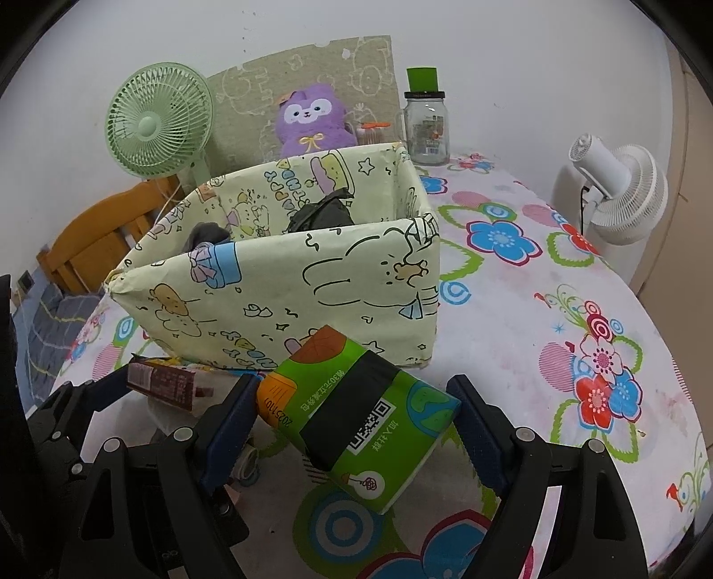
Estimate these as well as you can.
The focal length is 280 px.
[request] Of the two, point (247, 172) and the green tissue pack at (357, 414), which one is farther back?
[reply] point (247, 172)
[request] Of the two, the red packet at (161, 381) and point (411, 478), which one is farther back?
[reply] red packet at (161, 381)
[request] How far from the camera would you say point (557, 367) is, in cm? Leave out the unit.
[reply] 14.0
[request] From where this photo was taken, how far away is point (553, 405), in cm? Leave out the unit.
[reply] 12.4
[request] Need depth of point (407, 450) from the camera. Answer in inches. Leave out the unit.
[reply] 3.3
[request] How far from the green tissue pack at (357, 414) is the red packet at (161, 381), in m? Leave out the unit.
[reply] 0.113
